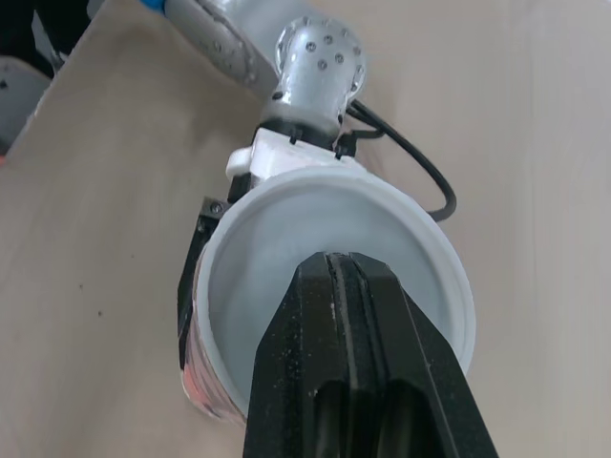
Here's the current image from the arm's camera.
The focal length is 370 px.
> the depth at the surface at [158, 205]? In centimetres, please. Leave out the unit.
22.7
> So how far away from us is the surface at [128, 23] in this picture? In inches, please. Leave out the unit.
10.0
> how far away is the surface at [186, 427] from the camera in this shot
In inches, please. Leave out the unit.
7.7
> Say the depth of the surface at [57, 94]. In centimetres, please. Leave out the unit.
22.7
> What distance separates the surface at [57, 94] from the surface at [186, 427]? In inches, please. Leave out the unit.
8.3
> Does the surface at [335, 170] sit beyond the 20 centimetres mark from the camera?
No.
